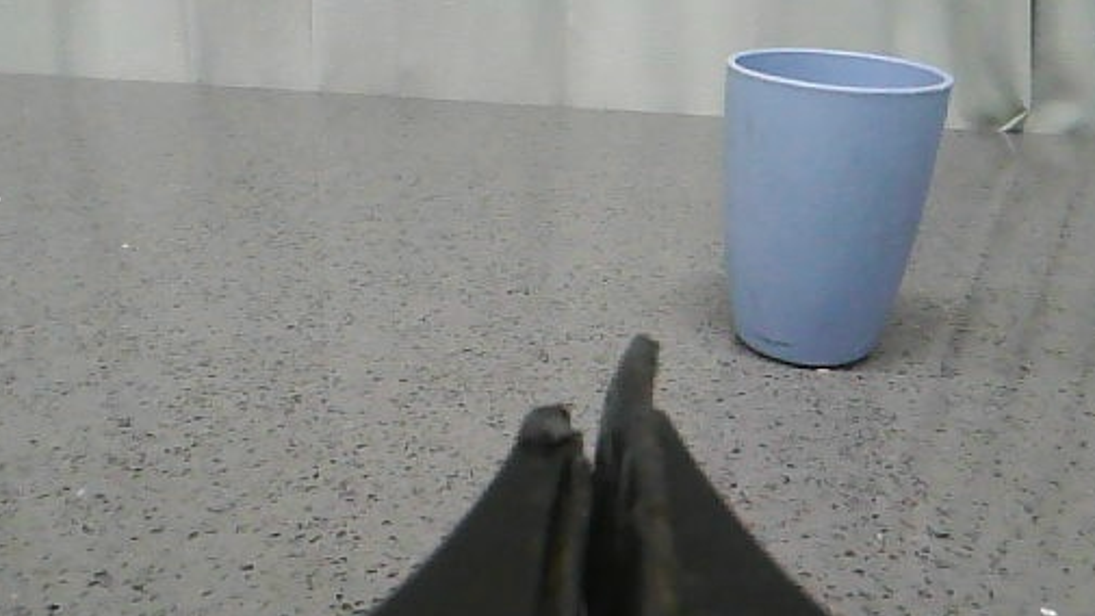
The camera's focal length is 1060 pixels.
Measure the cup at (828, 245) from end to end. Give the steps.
Physical size ~ 12.2 cm
Opposite edges: (820, 366), (841, 52)
Size in the image = sqrt((841 - 820)**2 + (366 - 52)**2) = 315 px
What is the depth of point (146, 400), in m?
0.34
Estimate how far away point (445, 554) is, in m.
0.09
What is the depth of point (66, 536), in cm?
27.2
